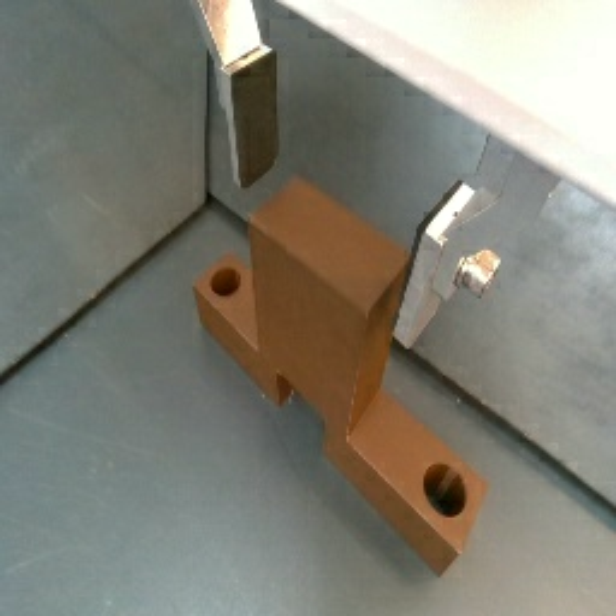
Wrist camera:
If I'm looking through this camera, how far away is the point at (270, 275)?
163 mm

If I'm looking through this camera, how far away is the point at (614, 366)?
191 mm

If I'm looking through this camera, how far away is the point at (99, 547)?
185 mm

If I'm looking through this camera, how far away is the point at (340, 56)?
258 mm

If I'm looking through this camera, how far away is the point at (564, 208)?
202 mm

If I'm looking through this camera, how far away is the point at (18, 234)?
234 mm

